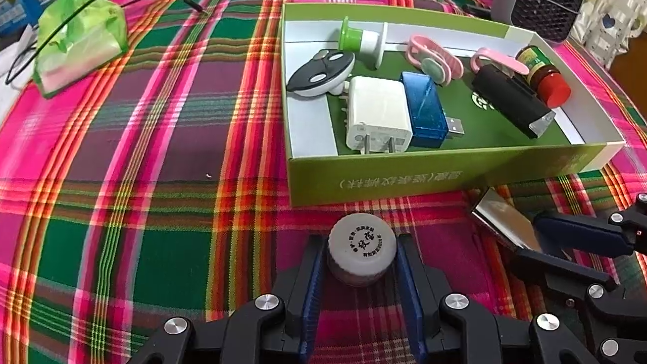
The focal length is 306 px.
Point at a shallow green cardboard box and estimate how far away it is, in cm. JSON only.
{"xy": [408, 182], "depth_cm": 13.7}
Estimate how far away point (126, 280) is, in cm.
10.1
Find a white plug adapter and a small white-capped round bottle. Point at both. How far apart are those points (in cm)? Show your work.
White plug adapter: pixel (379, 120), depth ≈ 15.0 cm
Small white-capped round bottle: pixel (362, 247), depth ≈ 11.2 cm
Difference across the image ≈ 5.3 cm
Depth difference = 15.0 - 11.2 = 3.8 cm
Distance = sqrt(difference across the image^2 + depth difference^2) = sqrt(5.3^2 + 3.8^2) = 6.5 cm
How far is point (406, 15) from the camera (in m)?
0.217
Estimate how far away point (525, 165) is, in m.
0.149
